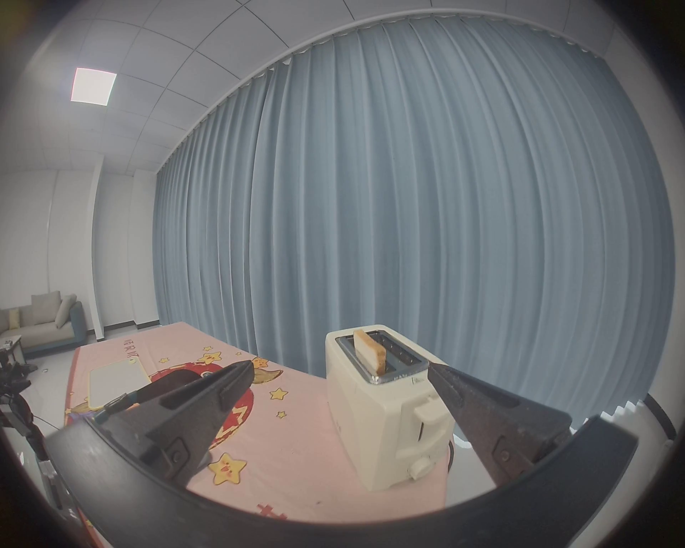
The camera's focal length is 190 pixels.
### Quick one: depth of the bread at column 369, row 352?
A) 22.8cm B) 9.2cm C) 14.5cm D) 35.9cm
A

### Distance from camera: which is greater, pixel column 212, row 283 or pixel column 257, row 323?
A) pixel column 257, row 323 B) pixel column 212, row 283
B

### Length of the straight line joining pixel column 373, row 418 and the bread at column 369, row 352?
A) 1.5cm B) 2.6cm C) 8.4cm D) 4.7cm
C

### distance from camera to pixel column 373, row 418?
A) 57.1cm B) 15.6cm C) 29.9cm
B

